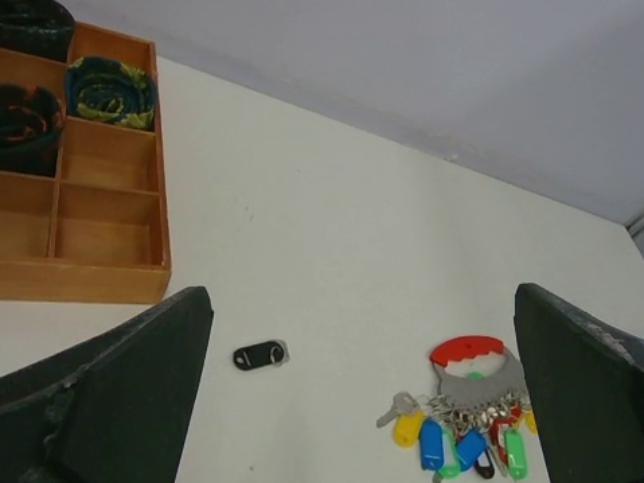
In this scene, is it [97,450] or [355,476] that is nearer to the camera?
[97,450]

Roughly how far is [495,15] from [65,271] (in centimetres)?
61.9

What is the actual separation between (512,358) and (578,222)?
1.403ft

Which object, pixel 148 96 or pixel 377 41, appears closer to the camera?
pixel 148 96

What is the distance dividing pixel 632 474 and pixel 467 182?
0.791 metres

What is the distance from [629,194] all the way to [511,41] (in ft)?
1.495

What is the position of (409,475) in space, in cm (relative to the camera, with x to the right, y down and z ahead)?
(7.8, 20.6, 46.2)

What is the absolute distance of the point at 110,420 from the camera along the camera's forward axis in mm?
95

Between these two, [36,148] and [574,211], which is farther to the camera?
[574,211]

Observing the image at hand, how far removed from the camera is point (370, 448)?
465 mm

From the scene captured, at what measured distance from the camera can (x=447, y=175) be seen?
0.821 meters

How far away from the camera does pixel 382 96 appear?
2.599 feet

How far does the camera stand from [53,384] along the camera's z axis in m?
0.086

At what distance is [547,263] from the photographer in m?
0.783

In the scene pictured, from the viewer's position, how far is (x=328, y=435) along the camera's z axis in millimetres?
456

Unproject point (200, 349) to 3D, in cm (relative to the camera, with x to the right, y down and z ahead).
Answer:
(-3.2, 2.8, 14.3)

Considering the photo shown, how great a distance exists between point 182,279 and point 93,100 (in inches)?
7.94

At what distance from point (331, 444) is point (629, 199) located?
2.773 feet

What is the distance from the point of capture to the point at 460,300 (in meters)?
0.639

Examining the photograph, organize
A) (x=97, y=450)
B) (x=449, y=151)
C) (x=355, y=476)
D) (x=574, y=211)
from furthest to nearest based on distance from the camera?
(x=574, y=211) → (x=449, y=151) → (x=355, y=476) → (x=97, y=450)

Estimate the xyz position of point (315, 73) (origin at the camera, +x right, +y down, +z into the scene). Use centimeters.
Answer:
(-0.9, -24.4, 75.8)

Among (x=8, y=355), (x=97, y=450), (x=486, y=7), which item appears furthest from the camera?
(x=486, y=7)

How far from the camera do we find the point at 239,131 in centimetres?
67.3
